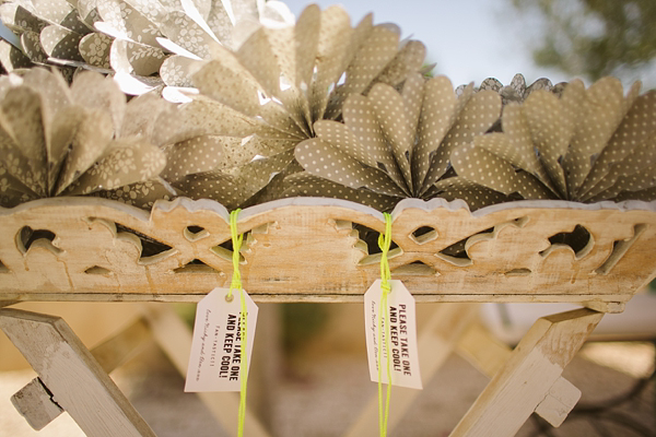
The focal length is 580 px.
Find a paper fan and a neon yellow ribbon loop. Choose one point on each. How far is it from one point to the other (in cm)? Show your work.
Paper fan: pixel (402, 142), depth ~ 46.9 cm
Neon yellow ribbon loop: pixel (235, 252), depth ~ 47.4 cm
Offset in the image plane ~ 16.2 cm
Depth offset = 47.4 - 46.9 = 0.5 cm
Total distance = sqrt(offset in the image plane**2 + depth offset**2) = sqrt(16.2**2 + 0.5**2) = 16.2 cm
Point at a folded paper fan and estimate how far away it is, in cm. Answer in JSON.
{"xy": [283, 97], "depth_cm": 46.9}
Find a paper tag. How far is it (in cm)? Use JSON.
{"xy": [396, 335], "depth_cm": 50.2}
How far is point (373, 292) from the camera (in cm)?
49.9
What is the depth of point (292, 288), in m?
0.507
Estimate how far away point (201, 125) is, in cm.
47.1
